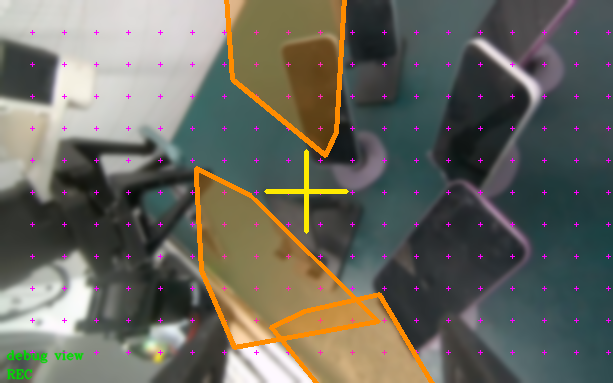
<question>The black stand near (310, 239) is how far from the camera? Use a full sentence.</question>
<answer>The photo places the black stand near (310, 239) at a depth of 0.333 m.</answer>
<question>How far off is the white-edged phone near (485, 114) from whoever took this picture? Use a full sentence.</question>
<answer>The white-edged phone near (485, 114) is at a depth of 0.222 m.</answer>
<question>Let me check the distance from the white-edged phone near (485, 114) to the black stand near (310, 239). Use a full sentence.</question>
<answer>The straight-line distance between the white-edged phone near (485, 114) and the black stand near (310, 239) is 0.207 m.</answer>
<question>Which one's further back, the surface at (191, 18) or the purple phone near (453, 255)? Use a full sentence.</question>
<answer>Looking at the surface at (191, 18) and the purple phone near (453, 255), the one further back is the surface at (191, 18).</answer>
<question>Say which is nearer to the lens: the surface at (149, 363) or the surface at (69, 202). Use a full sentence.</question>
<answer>Looking at the surface at (149, 363) and the surface at (69, 202), what sits nearer the lens is the surface at (69, 202).</answer>
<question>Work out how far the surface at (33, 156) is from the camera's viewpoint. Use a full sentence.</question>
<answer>The camera is separated from the surface at (33, 156) by 0.211 m.</answer>
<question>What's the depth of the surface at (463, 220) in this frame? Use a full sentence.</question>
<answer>Relative to the camera, the surface at (463, 220) sits at a depth of 0.220 m.</answer>
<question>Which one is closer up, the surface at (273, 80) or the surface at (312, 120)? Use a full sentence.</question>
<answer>Comparing how far the surface at (273, 80) and the surface at (312, 120) are from the camera, the nearer is the surface at (312, 120).</answer>
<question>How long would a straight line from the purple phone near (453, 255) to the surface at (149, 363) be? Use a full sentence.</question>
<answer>The surface at (149, 363) lies at a distance from the purple phone near (453, 255) of about 0.523 m.</answer>
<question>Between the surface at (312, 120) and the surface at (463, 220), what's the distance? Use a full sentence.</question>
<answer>The surface at (312, 120) and the surface at (463, 220) sit about 0.201 m from each other.</answer>
